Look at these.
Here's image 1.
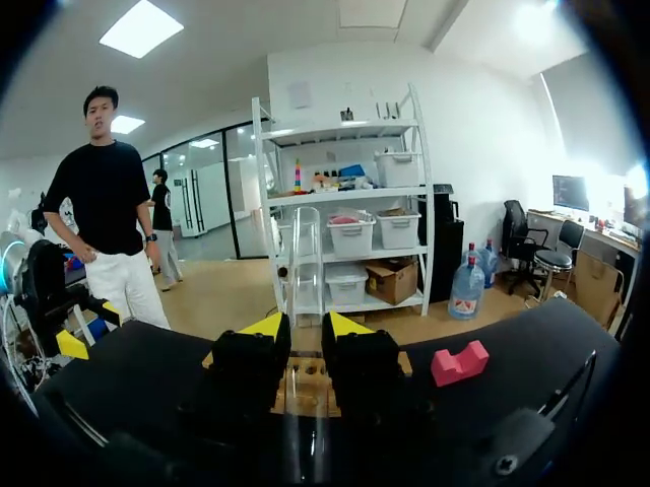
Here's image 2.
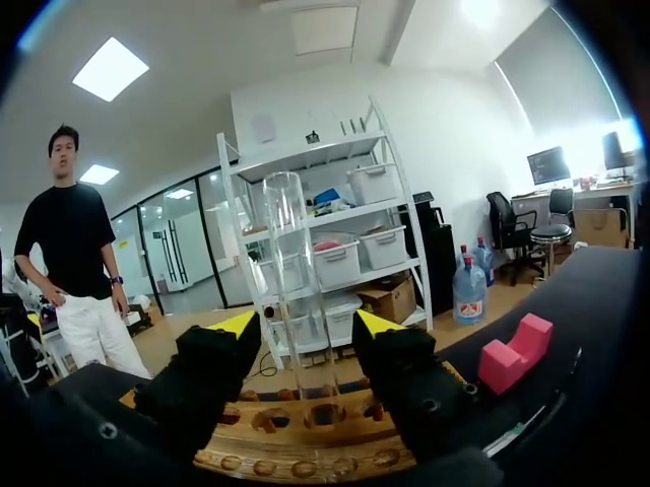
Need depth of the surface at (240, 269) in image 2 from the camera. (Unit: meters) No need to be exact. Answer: 3.2 metres
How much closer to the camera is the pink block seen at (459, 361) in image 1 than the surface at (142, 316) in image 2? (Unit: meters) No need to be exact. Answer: 2.4 metres
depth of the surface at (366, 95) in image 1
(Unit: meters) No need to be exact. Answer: 1.6 metres
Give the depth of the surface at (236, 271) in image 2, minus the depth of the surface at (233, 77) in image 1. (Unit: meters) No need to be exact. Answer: 1.3 metres
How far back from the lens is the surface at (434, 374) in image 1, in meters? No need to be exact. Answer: 0.2 metres
